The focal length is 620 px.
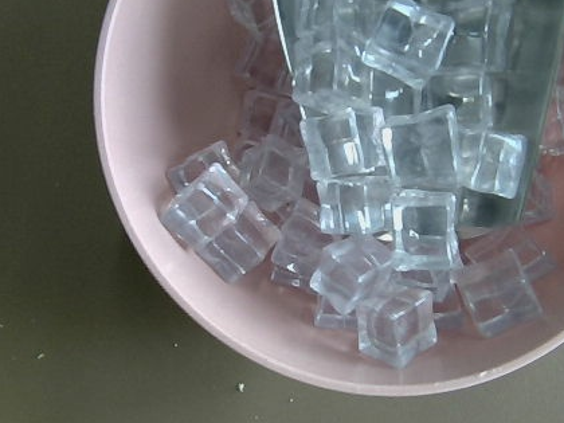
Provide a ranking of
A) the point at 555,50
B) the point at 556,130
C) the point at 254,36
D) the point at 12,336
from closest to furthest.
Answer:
the point at 555,50, the point at 556,130, the point at 254,36, the point at 12,336

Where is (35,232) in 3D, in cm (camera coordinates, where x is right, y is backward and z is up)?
(-12.2, -31.0, -1.1)

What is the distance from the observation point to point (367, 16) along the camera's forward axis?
22.2 cm

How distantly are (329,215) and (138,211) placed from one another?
6.8 centimetres

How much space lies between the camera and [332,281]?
0.233 metres

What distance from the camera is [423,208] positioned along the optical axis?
0.217 m

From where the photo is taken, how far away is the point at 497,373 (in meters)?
0.206

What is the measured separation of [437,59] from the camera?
21.0 cm

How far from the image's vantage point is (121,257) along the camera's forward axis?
30.9cm

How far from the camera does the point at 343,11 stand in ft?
0.729

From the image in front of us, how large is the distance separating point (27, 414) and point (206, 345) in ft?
0.309

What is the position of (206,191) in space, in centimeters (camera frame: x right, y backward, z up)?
(-2.9, -23.9, 0.8)

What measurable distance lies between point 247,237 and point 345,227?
0.043 meters

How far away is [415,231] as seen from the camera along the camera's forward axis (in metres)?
0.219

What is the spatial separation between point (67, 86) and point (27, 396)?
0.154 m

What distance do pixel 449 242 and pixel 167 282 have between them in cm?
9.8

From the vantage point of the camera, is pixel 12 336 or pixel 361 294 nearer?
pixel 361 294

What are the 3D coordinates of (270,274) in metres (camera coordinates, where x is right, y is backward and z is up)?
(-0.005, -0.270, -0.028)

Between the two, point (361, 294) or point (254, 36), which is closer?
point (361, 294)

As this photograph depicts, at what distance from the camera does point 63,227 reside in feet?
1.017

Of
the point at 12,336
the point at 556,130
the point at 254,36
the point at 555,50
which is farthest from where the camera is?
the point at 12,336

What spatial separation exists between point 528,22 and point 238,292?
146 millimetres

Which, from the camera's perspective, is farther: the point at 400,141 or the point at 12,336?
the point at 12,336
